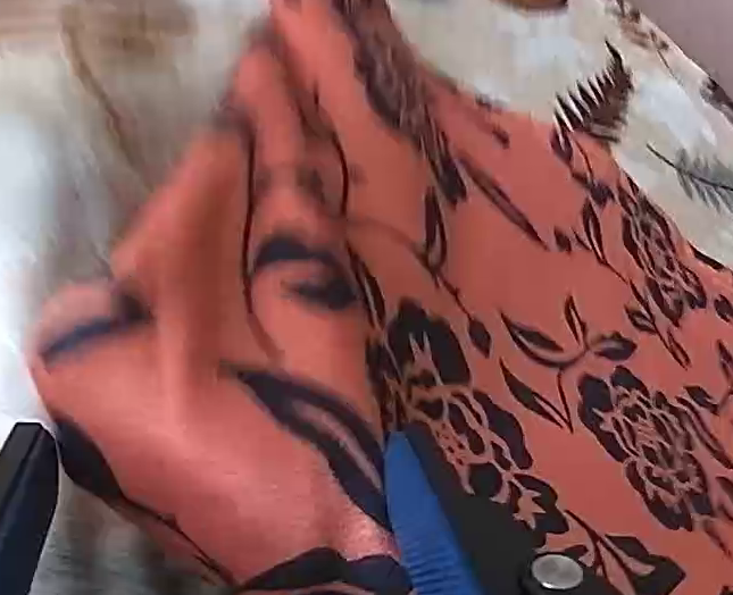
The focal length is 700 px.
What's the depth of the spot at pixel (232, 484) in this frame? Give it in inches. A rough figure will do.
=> about 5 inches
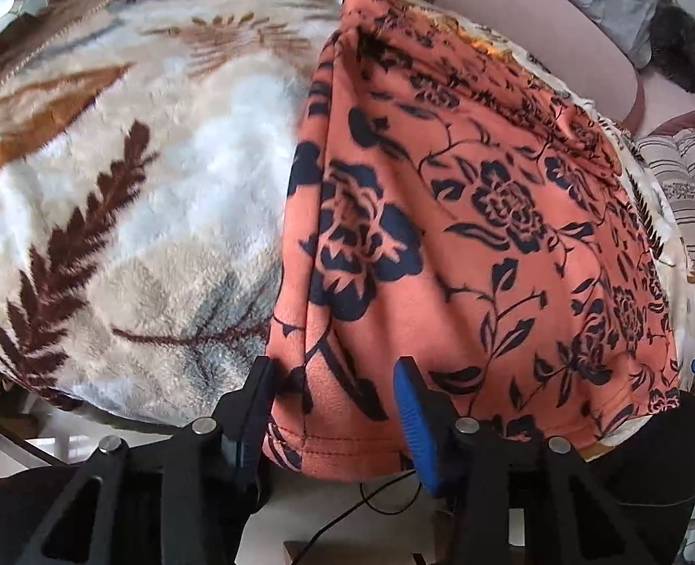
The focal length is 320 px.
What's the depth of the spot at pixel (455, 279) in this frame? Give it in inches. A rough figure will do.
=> about 6 inches
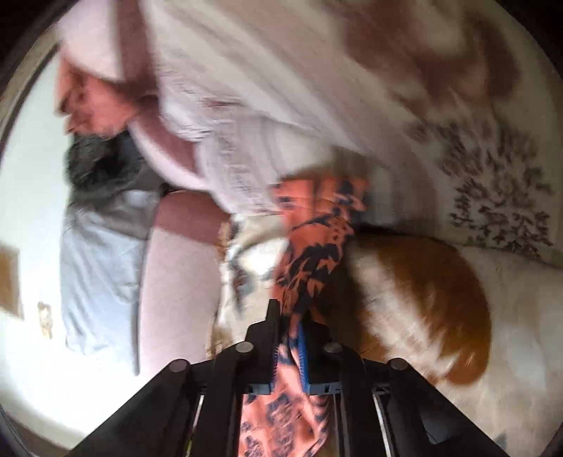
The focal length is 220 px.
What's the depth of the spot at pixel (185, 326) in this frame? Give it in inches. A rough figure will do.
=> about 18 inches
